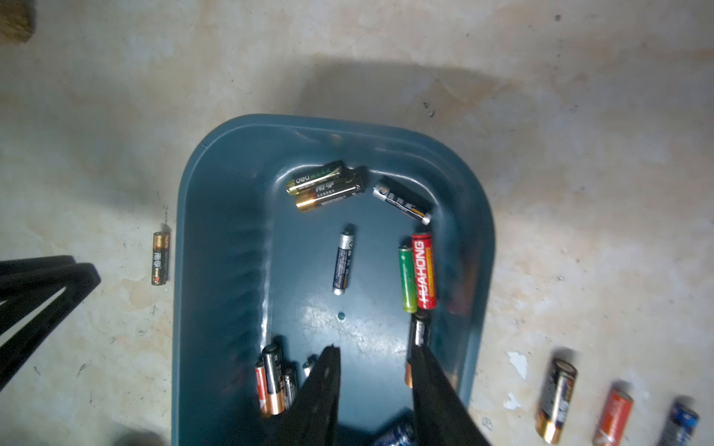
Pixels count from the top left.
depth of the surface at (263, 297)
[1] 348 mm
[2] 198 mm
2
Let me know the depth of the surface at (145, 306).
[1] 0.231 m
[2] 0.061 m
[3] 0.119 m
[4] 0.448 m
1
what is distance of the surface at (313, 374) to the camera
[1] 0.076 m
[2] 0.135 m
1
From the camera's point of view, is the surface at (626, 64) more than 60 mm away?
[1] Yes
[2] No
1
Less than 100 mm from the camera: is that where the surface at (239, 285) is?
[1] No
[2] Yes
1
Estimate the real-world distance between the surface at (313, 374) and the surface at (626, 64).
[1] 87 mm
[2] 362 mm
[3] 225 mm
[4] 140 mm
3
